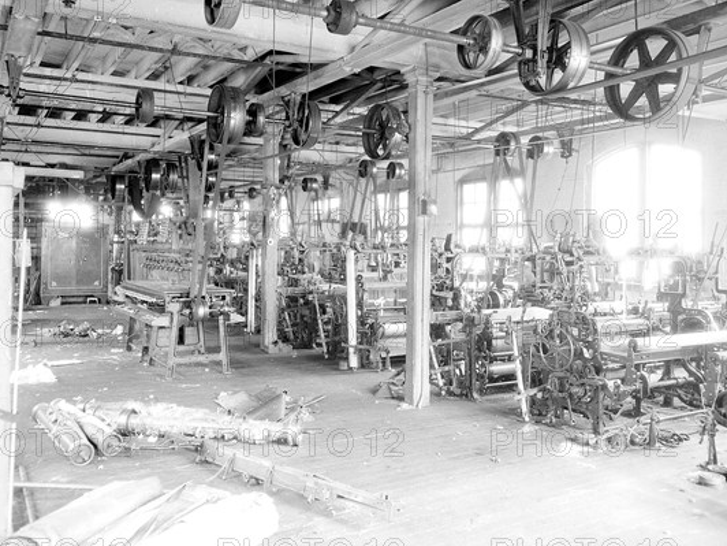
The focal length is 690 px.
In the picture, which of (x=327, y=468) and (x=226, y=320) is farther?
(x=226, y=320)

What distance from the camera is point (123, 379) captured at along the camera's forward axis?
7.42 m

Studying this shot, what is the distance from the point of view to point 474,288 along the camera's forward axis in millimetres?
10657

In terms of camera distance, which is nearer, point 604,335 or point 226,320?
point 604,335

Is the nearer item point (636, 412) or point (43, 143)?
point (636, 412)

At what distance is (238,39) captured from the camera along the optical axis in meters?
5.73

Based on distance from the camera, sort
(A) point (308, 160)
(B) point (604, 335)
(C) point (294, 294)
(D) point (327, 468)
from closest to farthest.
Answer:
(D) point (327, 468) → (B) point (604, 335) → (C) point (294, 294) → (A) point (308, 160)

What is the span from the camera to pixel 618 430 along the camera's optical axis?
5182 mm

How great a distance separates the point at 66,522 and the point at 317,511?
1312mm

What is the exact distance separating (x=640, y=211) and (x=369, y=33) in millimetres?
6541

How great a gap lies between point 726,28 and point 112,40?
5.43 metres

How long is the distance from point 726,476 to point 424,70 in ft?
13.5

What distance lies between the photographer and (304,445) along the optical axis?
5136 millimetres

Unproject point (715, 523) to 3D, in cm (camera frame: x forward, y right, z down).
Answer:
(377, 191, 136)

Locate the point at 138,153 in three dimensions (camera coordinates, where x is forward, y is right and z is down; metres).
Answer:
(11.36, -3.74, -1.98)

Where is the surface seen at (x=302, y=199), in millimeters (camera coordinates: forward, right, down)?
(19802, -1757, -2129)

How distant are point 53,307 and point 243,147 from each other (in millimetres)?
6755

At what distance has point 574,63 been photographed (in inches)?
172

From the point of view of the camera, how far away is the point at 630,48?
4601 mm

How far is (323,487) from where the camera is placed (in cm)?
381

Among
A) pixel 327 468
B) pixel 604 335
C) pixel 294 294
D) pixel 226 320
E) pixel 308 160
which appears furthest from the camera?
pixel 308 160

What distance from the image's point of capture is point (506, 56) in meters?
6.74

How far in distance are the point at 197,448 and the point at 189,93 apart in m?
4.59
